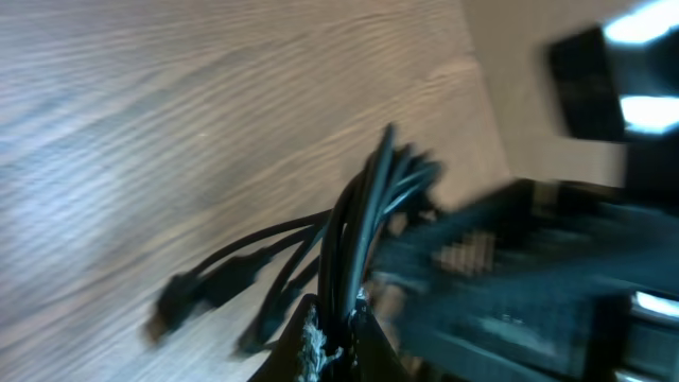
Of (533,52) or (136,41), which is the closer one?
(136,41)

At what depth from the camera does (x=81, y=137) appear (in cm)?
24.9

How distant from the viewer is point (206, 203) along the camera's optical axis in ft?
1.020

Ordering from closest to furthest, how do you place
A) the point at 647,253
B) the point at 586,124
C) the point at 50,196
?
the point at 647,253 < the point at 586,124 < the point at 50,196

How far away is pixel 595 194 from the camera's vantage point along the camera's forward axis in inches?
5.30

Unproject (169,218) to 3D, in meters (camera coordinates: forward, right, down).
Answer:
(0.288, -0.144, 0.022)

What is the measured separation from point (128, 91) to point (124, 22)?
0.187ft

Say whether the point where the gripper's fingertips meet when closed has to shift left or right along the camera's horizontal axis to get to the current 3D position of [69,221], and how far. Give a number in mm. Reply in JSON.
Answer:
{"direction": "left", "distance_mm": 190}

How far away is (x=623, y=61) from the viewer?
0.116 meters

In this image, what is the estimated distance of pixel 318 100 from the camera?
42.2cm

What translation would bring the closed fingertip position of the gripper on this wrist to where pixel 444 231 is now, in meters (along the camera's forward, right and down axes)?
(0.052, 0.045, -0.017)

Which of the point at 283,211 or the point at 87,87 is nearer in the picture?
the point at 87,87

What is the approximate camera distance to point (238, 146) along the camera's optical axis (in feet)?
1.111

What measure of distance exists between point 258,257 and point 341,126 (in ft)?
0.650

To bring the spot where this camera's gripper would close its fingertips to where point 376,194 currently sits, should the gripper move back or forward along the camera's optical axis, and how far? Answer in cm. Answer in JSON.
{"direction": "forward", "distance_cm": 2.0}

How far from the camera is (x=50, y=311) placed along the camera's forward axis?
22.9 cm

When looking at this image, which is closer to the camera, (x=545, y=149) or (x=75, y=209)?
(x=75, y=209)

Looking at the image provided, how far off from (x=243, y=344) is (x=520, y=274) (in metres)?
0.295

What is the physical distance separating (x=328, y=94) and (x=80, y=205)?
0.942 ft

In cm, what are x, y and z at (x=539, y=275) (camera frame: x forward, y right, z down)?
(9.2, 5.4, 2.2)

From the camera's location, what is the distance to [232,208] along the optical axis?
329 mm

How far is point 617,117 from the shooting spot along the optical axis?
12.5cm

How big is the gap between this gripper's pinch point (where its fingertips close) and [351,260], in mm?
15

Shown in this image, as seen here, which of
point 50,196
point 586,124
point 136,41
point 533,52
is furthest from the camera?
point 533,52

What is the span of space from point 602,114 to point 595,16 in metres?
0.697

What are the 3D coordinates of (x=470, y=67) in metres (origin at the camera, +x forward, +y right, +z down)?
(0.753, 0.285, -0.273)

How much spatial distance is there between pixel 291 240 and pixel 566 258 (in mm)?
303
